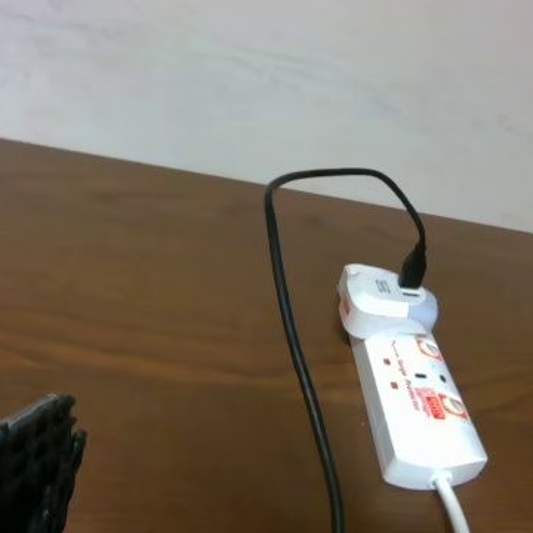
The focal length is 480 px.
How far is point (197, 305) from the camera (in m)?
0.387
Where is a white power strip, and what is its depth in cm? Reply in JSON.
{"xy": [430, 450], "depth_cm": 28.3}
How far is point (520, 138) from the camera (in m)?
0.609
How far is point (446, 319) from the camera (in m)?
0.447
